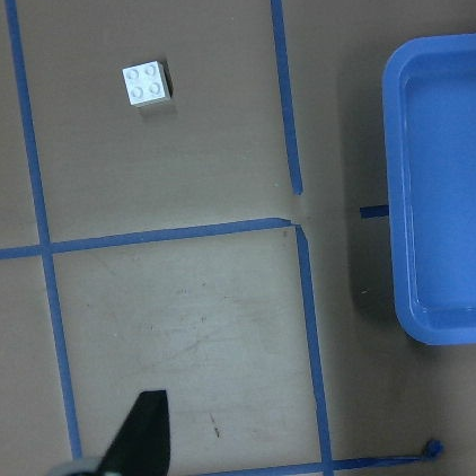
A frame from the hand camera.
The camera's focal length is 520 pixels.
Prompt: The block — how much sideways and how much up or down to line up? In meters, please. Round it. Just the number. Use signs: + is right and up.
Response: [-0.14, 0.14]

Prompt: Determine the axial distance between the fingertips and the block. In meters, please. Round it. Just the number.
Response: 0.31

